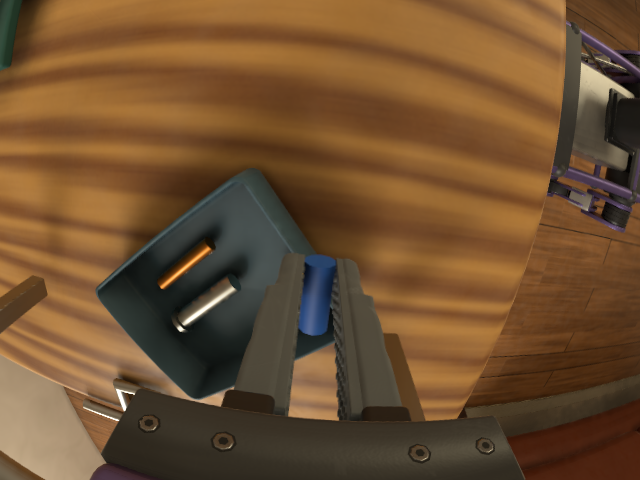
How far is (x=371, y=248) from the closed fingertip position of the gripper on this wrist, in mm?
82

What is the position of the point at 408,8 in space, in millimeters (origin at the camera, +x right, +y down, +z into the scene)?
(63, -164, 177)

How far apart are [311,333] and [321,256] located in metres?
0.041

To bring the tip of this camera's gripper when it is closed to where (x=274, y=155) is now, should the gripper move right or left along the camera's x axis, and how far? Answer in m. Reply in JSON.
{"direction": "left", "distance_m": 0.031}

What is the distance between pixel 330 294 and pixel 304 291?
1.3 centimetres

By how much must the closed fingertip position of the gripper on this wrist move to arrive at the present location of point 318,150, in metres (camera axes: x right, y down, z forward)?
(0.000, -0.078, 0.046)

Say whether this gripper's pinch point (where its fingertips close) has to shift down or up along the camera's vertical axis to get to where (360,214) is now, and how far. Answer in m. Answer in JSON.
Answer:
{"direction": "up", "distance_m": 0.035}

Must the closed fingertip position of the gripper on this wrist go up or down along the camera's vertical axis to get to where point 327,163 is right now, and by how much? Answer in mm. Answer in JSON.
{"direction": "up", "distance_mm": 69}

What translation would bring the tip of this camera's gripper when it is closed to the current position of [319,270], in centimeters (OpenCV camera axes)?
(0.0, -0.2, -1.8)

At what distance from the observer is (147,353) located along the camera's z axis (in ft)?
0.733

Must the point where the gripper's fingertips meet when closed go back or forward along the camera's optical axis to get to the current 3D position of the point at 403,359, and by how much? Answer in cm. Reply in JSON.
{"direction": "forward", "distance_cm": 3.7}

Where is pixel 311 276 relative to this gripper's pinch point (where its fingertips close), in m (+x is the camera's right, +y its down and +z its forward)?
(-0.003, 0.002, -0.015)

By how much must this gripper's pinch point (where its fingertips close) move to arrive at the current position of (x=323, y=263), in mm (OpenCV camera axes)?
(2, -5, -13)

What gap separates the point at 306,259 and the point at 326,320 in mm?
35

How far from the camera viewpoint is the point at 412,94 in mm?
199

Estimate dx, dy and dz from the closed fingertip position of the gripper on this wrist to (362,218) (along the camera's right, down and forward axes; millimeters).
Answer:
(32, -32, 63)

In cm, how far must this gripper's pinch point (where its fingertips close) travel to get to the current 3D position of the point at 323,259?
1.1

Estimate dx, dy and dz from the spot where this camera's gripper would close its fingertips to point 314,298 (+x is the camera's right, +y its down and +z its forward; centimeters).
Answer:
(-0.2, 1.3, -1.2)

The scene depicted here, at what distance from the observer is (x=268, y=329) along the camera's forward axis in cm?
9.9

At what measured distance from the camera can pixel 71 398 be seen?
1.568 metres
